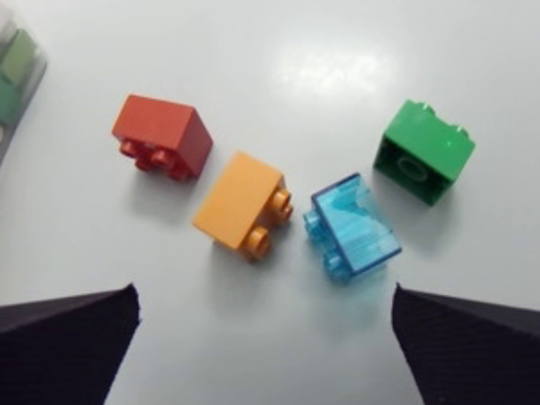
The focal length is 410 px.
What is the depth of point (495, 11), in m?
0.19
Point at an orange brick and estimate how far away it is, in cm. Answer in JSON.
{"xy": [247, 206], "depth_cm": 13.9}
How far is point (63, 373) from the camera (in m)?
0.07
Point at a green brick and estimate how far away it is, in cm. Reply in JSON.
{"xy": [427, 144], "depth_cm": 13.8}
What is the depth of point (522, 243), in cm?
15.1
